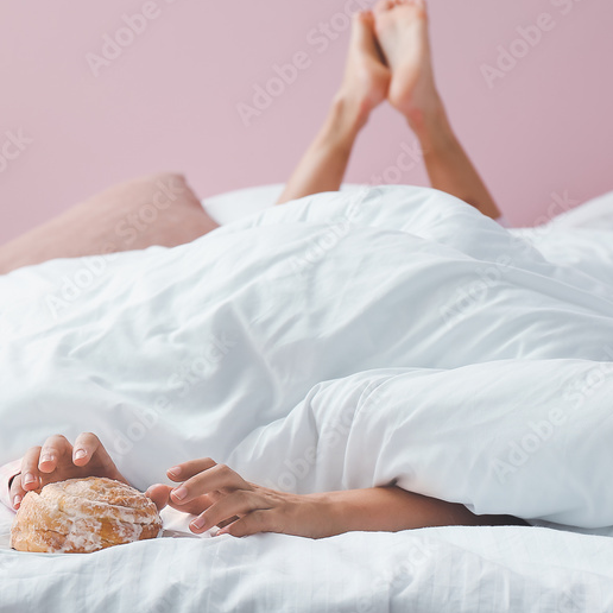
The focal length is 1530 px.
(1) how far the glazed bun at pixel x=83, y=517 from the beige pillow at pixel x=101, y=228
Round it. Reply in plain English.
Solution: They're about 0.9 m apart.
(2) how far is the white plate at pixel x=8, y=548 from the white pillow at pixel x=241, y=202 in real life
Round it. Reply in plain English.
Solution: Roughly 1.1 m.
